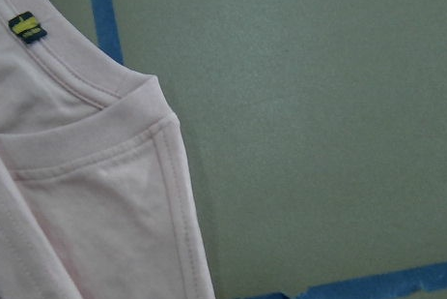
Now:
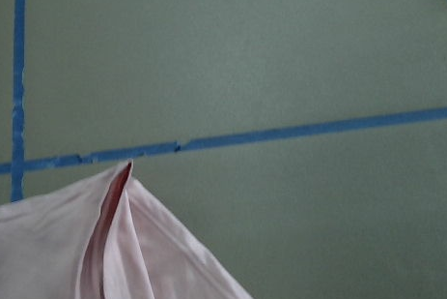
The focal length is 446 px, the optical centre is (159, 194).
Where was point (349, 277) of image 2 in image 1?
out of view
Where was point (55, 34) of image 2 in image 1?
[175, 15]
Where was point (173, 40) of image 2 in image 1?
[410, 22]
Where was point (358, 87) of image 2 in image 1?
out of view
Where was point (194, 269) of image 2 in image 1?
out of view
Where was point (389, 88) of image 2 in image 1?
out of view
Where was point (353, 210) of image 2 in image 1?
out of view
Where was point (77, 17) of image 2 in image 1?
out of view
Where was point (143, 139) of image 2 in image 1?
[405, 249]
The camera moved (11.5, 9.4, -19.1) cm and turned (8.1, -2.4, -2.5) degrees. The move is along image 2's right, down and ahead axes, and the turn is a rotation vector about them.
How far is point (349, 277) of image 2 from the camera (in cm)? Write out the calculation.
Match in image 1: out of view, so can't triangulate
Estimated depth: about 30.2 cm
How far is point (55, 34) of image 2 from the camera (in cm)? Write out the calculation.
Match in image 1: (175, 15)
Lens distortion: small
Without the rotation = (175, 15) rotated by (-8.1, 2.4, 2.5) degrees = (199, 86)
Parallax in x = 199 - 55 = 144 px
Pixels from centre = 199 - 159 = 40 px
Depth = (focal length * move right - pixels from centre * move ahead) / parallax = (446 * 11.5 - 40 * (-19.1)) / 144 = (5129 - (-764)) / 144 = 5893 / 144 = 40.9 cm
